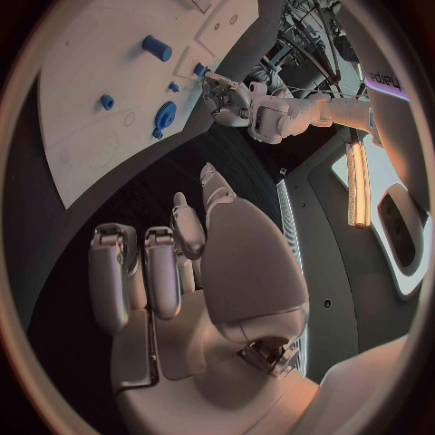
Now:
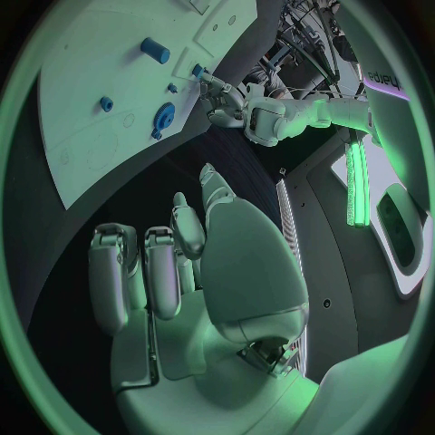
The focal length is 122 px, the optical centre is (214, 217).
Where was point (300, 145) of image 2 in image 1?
[301, 145]
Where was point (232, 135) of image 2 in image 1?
[233, 135]
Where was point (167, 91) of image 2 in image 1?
[168, 90]
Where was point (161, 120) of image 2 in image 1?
[162, 120]
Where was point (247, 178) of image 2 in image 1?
[248, 178]
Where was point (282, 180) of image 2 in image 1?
[282, 180]
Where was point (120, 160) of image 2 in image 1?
[120, 160]
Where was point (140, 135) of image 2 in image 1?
[140, 134]
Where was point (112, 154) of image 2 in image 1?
[113, 153]
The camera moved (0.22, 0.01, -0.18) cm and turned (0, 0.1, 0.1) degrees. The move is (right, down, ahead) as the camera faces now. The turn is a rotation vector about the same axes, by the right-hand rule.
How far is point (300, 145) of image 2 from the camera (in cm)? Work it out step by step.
Match in image 1: (301, 145)
Lens distortion: too large to triangulate
Depth ≈ 213.8 cm
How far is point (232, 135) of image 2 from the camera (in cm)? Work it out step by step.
Match in image 1: (233, 135)
Lens distortion: too large to triangulate
Depth ≈ 207.3 cm
